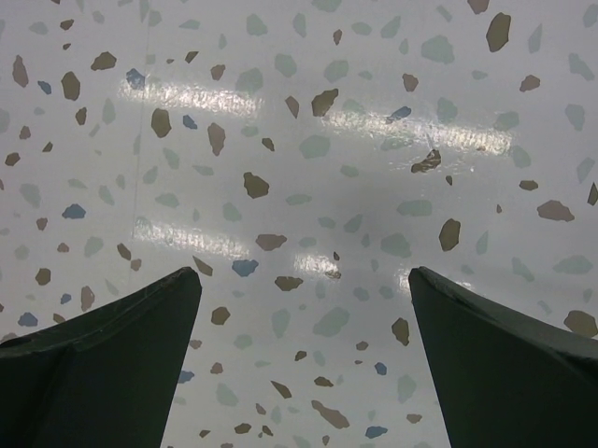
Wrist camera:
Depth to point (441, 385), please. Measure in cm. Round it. 12
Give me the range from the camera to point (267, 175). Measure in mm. 241
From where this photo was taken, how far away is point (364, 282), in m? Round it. 0.24
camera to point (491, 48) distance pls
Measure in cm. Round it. 21
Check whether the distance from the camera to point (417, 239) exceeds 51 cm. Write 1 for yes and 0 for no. 0
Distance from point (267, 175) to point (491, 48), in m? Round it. 0.15
